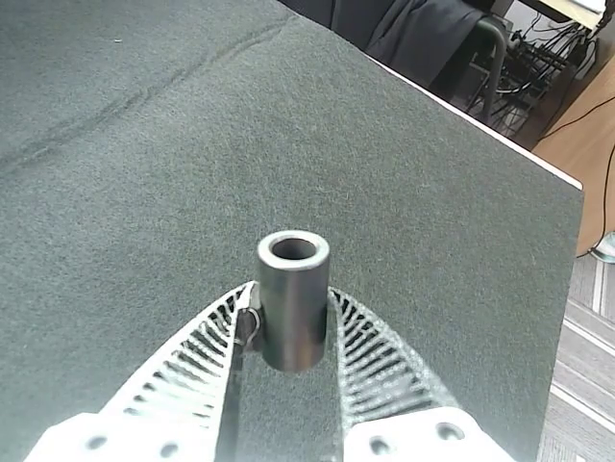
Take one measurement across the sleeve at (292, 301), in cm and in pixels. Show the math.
Physical size ≈ 1.7 cm
Opposite edges: (260, 301), (327, 301)
Size in the image = 327 − 260 = 67 px
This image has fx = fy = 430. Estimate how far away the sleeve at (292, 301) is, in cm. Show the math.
Depth = focal length × physical size / size in the image = 430 × 1.7 / 67 = 10.9 cm
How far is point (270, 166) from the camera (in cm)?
28.9
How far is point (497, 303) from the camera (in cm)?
27.7
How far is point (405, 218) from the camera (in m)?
0.298
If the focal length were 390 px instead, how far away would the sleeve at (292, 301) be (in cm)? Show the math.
Depth = focal length × physical size / size in the image = 390 × 1.7 / 67 = 9.9 cm
